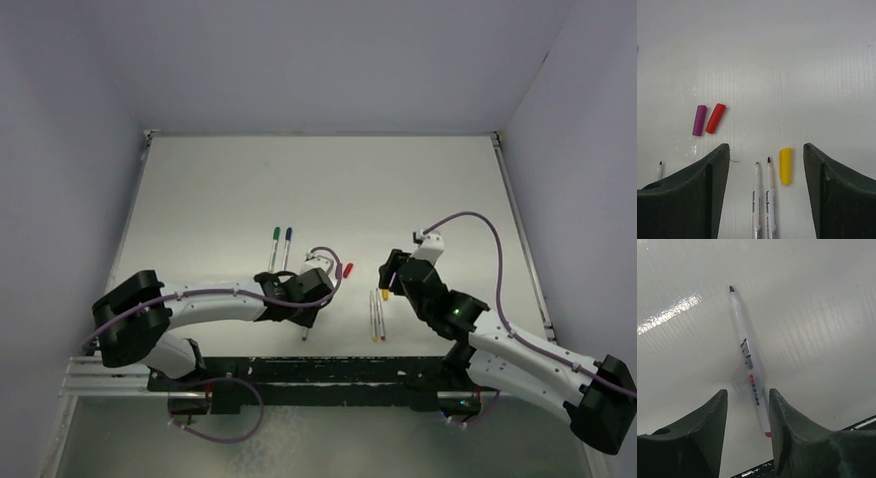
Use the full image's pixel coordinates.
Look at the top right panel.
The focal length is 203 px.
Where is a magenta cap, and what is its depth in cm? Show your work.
Location: (699, 120)
Opposite edges: (696, 135), (702, 105)
Size in the image = √((702 − 696)² + (135 − 105)²) = 31 px
Physical size ≈ 4.1 cm
Depth = focal length × physical size / size in the image = 203 × 4.1 / 31 = 26.8 cm
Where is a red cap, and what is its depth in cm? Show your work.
Location: (715, 117)
Opposite edges: (708, 133), (722, 103)
Size in the image = √((722 − 708)² + (133 − 103)²) = 33 px
Physical size ≈ 4.2 cm
Depth = focal length × physical size / size in the image = 203 × 4.2 / 33 = 25.8 cm
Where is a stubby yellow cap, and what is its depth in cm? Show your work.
Location: (784, 165)
Opposite edges: (785, 148), (785, 184)
Size in the image = 184 − 148 = 36 px
Physical size ≈ 4.1 cm
Depth = focal length × physical size / size in the image = 203 × 4.1 / 36 = 23.1 cm
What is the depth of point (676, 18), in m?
0.310
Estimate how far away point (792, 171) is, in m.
0.233
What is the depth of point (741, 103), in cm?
26.2
